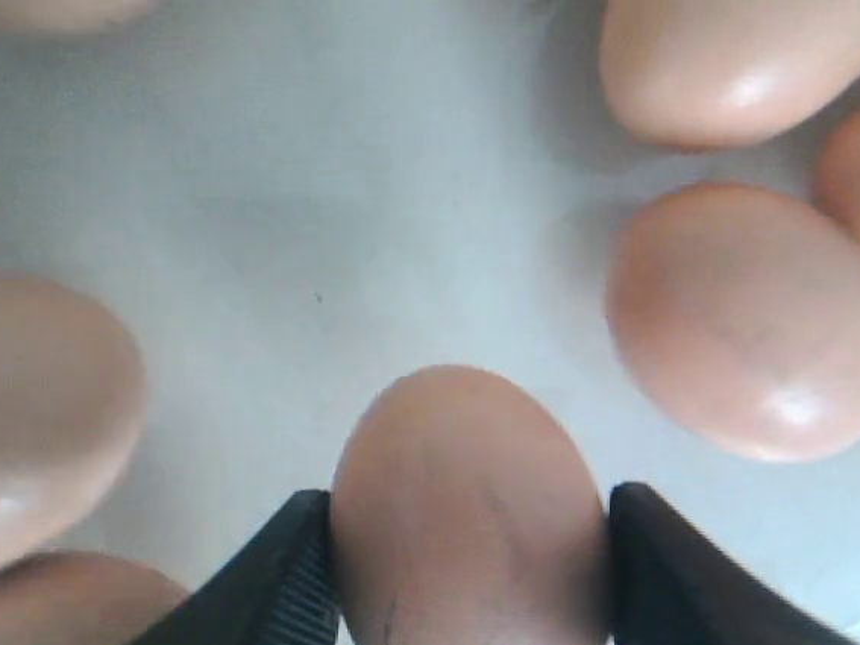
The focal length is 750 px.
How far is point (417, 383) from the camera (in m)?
0.114
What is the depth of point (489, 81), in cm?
14.7
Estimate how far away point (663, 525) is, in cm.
10.0
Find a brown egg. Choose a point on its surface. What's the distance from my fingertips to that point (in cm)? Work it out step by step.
Where the fingertips would meet: pixel (469, 544), depth ≈ 12.0 cm
Brown egg: pixel (467, 515), depth ≈ 9.9 cm
Forward = object depth − fingertip depth = 9.9 − 12.0 = -2.1 cm
Right of the fingertips ≈ -0.1 cm
Down from the fingertips ≈ -1.0 cm
Straight-line distance = √(forward² + right² + down²) = √((-2.1)² + (-0.1)² + (-1.0)²) = 2.3 cm
